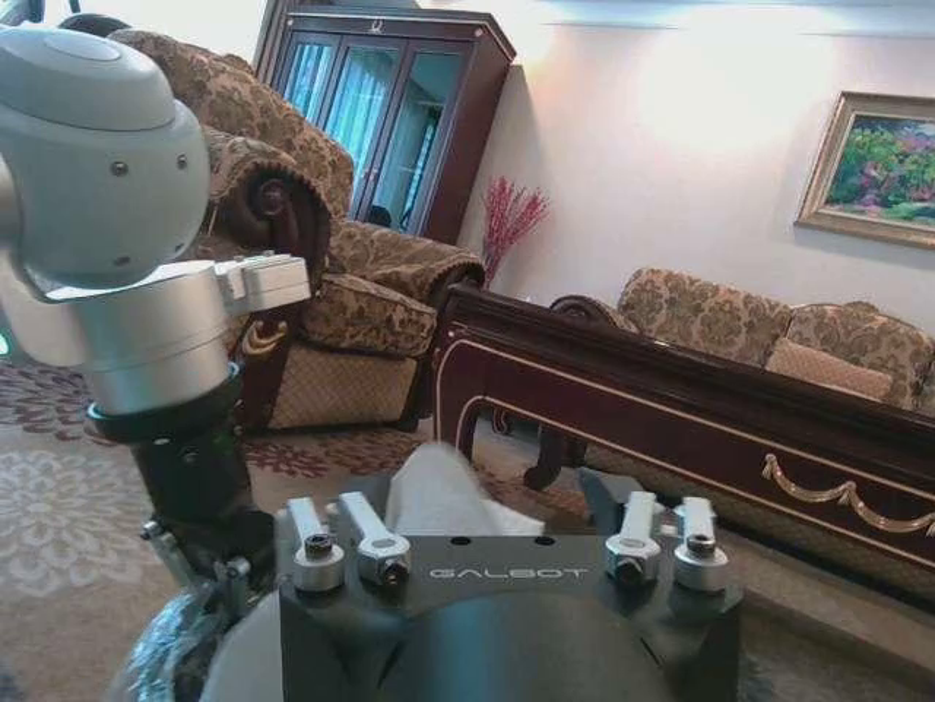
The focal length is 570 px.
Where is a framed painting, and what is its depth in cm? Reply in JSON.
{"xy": [875, 164], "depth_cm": 265.9}
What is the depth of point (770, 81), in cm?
288.8
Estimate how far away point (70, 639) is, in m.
0.611
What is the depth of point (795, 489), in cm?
88.7
